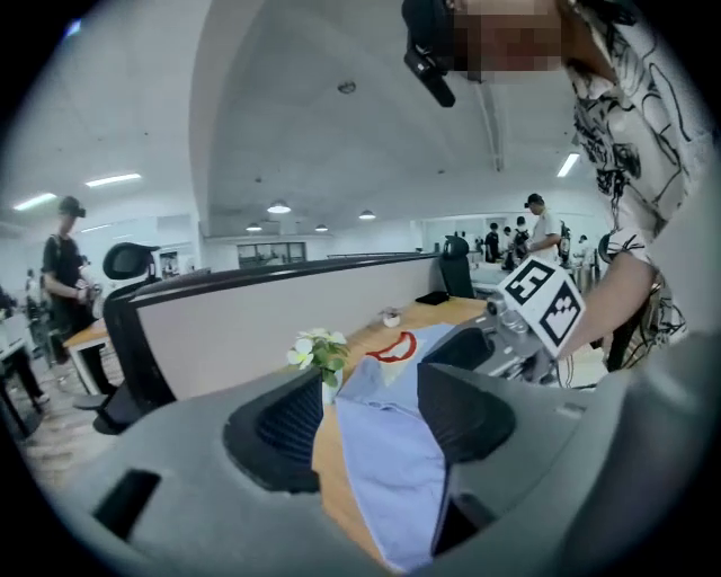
How much more distant than the grey partition at 283,317 is the spot at pixel 465,166? 3.56 m.
Range to the spot at pixel 433,184? 4.92 m.
How distant is the grey partition at 283,317 from the spot at pixel 247,145? 4.13 m.
2 m: is the spot at pixel 281,170 farther than that from the camera? Yep.
Roughly how far is the spot at pixel 232,185 from the spot at pixel 390,433 in the actual scene? 5.86 m.
Give me the depth of the spot at pixel 443,307. 0.84 m.
Tell me how far into the scene the spot at pixel 390,433 sits, measured from the camera. 0.22 m.
